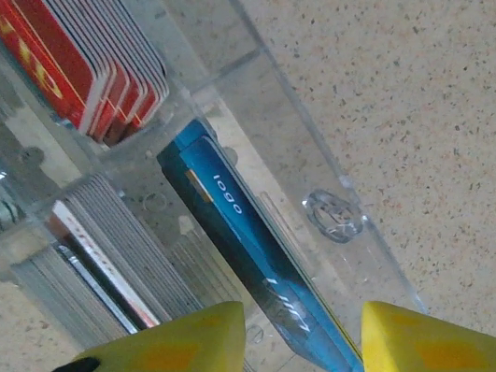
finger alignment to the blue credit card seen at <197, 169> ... 2.8 cm left, 3.3 cm up
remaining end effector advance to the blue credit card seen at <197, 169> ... 2.0 cm
